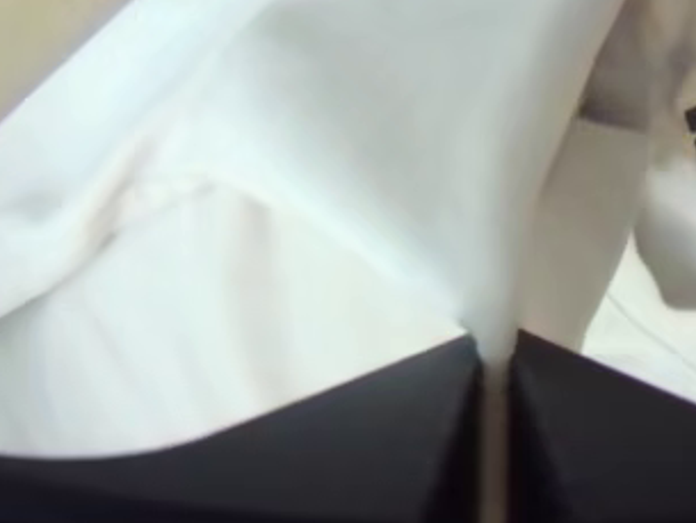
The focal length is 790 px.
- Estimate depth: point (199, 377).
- 37 cm
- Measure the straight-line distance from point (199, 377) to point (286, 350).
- 6 cm
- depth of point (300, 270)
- 32 cm
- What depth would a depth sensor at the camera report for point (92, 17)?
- 40 cm
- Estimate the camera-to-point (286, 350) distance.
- 34 cm
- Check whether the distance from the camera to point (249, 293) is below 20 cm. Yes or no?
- no
